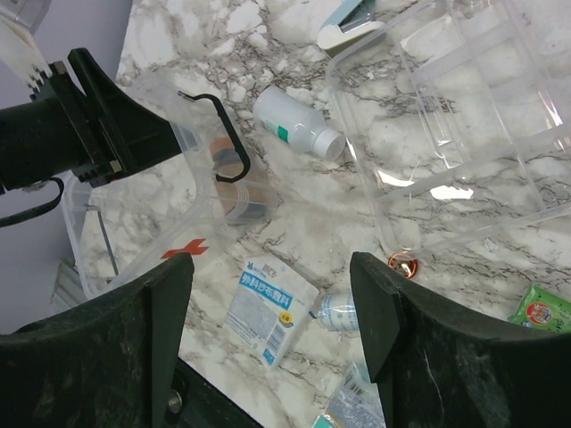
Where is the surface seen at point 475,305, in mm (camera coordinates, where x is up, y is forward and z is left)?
(-74, 286, -154)

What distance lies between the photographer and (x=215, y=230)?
393mm

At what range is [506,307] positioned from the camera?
0.274 m

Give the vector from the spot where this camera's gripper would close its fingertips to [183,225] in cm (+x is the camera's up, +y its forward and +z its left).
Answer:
(1.0, 17.0, 8.7)

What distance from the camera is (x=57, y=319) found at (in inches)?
3.13

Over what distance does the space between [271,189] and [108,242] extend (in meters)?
0.340

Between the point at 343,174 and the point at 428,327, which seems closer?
the point at 428,327

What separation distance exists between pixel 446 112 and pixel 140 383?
12.12 inches

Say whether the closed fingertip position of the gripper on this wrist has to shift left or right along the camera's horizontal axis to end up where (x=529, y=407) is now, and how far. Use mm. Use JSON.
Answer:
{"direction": "right", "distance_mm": 40}

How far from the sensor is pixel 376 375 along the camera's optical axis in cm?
10.9

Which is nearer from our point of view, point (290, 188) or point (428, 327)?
point (428, 327)

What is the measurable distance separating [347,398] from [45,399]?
1.036 ft

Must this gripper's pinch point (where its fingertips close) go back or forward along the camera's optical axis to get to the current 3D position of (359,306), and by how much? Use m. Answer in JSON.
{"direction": "back", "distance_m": 0.019}

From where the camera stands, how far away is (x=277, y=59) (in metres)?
0.407

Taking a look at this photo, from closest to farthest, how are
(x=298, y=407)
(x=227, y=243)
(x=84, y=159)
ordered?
1. (x=84, y=159)
2. (x=298, y=407)
3. (x=227, y=243)

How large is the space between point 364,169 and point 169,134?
0.187 meters

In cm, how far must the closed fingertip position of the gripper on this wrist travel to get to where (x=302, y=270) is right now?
23.2

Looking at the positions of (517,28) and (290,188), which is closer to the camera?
(517,28)

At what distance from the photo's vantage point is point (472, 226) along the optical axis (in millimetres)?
290

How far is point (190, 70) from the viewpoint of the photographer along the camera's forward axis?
48.9cm

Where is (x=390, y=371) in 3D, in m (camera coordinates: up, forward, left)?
(-0.043, 0.096, -0.028)

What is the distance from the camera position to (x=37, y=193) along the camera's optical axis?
59.0 centimetres

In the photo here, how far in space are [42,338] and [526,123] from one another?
327 mm

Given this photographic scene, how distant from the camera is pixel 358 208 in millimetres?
345

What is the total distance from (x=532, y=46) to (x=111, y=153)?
34.2 centimetres

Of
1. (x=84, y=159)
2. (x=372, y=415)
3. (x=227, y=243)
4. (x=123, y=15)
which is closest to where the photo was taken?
(x=84, y=159)

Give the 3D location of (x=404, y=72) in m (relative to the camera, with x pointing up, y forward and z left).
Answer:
(0.134, 0.326, -0.110)
